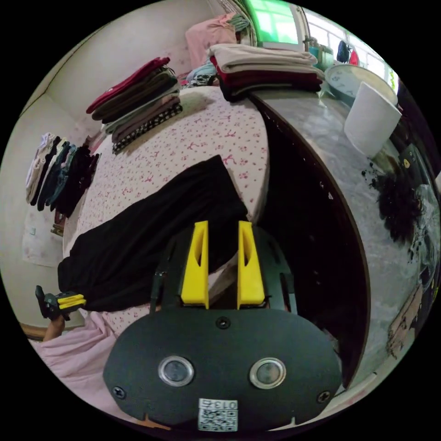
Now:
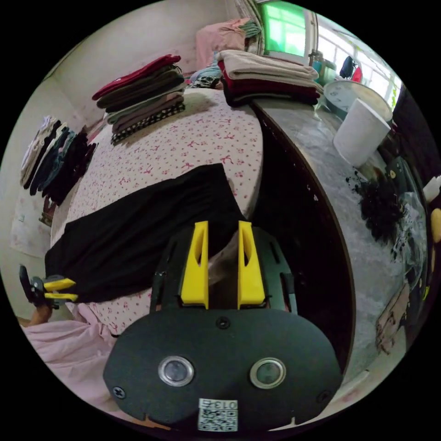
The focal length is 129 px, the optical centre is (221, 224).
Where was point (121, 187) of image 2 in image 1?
[124, 197]
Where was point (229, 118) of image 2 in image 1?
[229, 114]
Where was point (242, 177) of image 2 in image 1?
[247, 178]
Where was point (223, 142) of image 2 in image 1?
[224, 141]
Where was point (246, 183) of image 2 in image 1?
[252, 185]
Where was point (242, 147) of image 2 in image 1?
[245, 144]
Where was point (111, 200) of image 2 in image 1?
[116, 212]
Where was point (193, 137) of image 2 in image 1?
[192, 138]
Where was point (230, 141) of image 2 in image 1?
[232, 139]
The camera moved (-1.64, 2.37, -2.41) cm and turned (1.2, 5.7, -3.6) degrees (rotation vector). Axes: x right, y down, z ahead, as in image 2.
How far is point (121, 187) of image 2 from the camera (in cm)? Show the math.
Same point in image 1: (124, 197)
Lens distortion: too large to triangulate
Estimated depth ≈ 37.4 cm
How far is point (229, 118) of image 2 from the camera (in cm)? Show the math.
Same point in image 1: (229, 114)
Lens distortion: too large to triangulate
Estimated depth ≈ 41.0 cm
